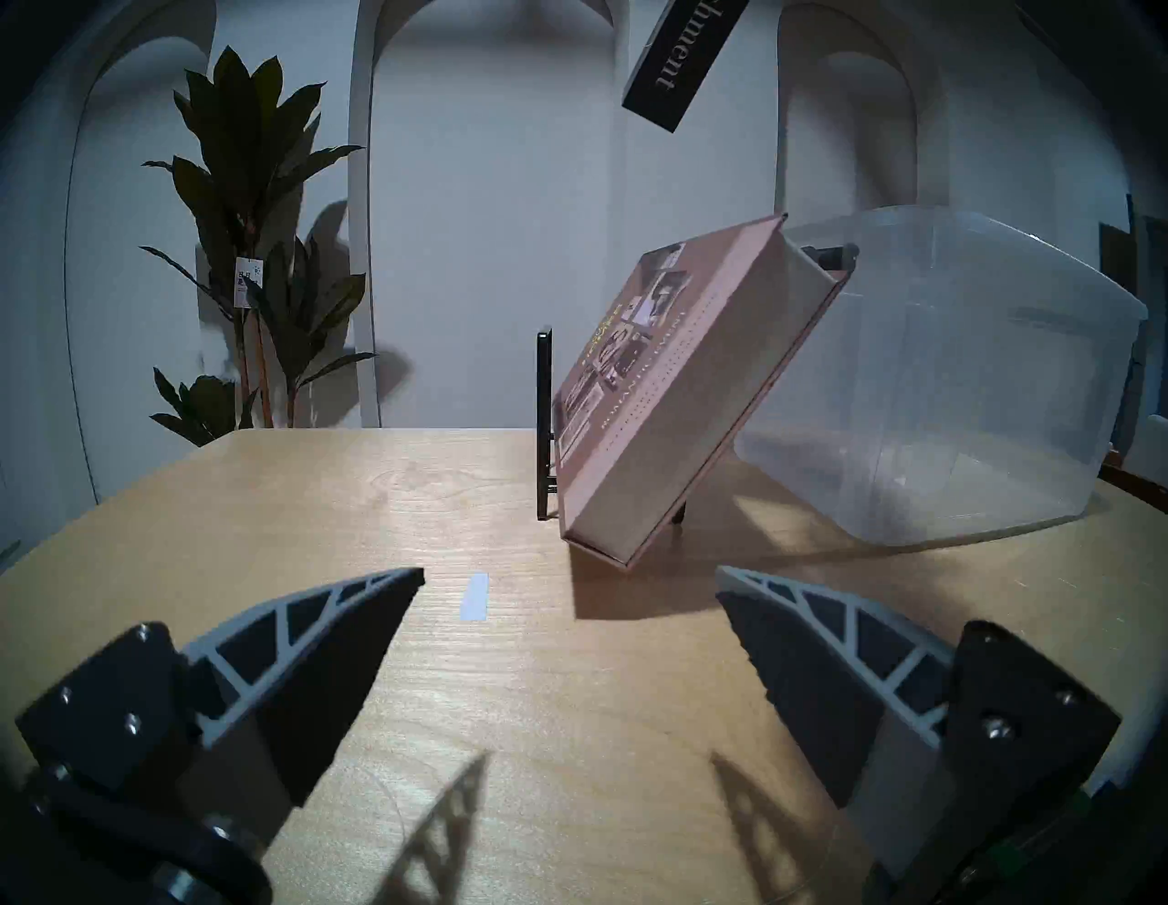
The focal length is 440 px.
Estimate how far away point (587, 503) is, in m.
0.21
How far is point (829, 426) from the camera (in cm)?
32.8
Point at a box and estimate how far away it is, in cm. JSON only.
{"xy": [948, 379], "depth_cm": 24.8}
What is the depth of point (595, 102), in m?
1.31
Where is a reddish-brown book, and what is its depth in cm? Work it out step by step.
Pixel: (663, 392)
Endpoints: (559, 523), (781, 218)
Size in pixels = sqrt((781 - 559)^2 + (523 - 218)^2) = 377 px
Physical size: about 17.0 cm
Depth = focal length * physical size / size in pixels = 440 * 17.0 / 377 = 19.8 cm
